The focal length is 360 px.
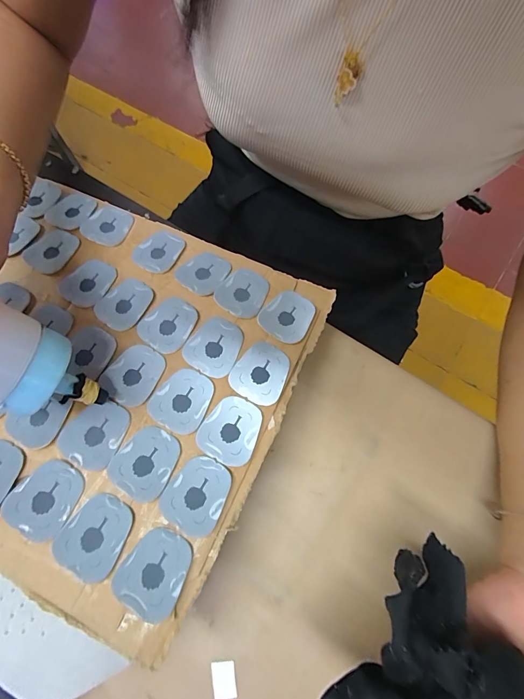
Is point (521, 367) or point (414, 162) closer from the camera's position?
point (414, 162)

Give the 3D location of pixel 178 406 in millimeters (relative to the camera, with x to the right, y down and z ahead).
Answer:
(-51, 35, 218)

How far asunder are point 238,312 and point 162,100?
1699 millimetres

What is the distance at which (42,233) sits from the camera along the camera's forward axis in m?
0.28

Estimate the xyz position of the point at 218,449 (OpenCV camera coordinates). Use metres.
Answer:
(-0.025, 0.059, 0.208)

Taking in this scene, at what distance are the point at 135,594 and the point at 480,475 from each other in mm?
224

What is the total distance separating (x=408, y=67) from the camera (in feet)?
0.59

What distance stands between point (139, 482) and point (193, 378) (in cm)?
6.7

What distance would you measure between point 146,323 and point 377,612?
0.23 m

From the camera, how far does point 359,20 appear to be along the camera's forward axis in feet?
0.56

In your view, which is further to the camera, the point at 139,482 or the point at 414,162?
the point at 414,162

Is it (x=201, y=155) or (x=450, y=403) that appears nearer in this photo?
(x=450, y=403)

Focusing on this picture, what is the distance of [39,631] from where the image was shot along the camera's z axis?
0.586 feet

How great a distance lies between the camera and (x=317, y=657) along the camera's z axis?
213 millimetres

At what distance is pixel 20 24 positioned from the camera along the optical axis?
258mm

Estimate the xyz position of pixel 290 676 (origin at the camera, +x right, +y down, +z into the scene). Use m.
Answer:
(0.017, 0.196, 0.213)

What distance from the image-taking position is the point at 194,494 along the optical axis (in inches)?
7.80

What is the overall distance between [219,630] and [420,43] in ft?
1.13

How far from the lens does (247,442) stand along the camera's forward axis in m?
0.21

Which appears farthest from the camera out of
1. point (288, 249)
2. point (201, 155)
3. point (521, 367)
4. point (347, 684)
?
point (201, 155)

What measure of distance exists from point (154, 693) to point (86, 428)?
165 mm

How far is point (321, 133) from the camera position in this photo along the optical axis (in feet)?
0.76

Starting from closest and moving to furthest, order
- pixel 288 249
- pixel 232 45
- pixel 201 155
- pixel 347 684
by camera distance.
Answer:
pixel 347 684, pixel 232 45, pixel 288 249, pixel 201 155
